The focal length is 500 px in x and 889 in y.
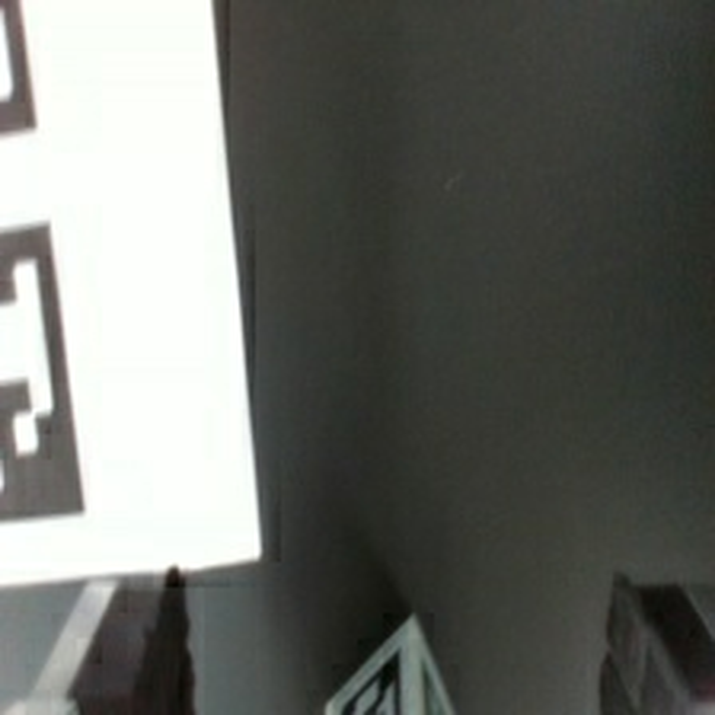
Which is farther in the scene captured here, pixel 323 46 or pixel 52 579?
pixel 52 579

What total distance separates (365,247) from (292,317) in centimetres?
2.3

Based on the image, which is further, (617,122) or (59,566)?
(59,566)

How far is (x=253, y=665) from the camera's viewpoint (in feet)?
0.490

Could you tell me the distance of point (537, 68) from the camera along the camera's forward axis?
0.416ft

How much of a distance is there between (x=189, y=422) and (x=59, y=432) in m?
0.038

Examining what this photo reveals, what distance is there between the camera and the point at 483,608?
14.3 cm

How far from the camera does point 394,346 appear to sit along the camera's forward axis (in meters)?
0.136

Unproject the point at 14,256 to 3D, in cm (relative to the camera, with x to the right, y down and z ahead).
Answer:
(-9.6, -1.5, 13.9)

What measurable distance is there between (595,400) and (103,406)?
0.135 metres

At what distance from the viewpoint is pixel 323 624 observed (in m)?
0.147

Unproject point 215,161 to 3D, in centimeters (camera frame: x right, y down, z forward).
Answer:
(-3.9, -2.8, 13.3)

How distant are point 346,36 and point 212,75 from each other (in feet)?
0.116

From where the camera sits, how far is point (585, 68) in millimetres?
126

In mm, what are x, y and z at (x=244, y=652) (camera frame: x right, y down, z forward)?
(-35, 50, 149)

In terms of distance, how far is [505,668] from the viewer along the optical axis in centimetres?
14.5

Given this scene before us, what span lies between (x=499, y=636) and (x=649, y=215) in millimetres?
75

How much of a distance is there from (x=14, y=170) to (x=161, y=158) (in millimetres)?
41

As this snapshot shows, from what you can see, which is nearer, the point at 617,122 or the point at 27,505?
the point at 617,122

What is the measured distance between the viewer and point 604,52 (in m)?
0.125

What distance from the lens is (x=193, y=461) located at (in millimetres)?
143
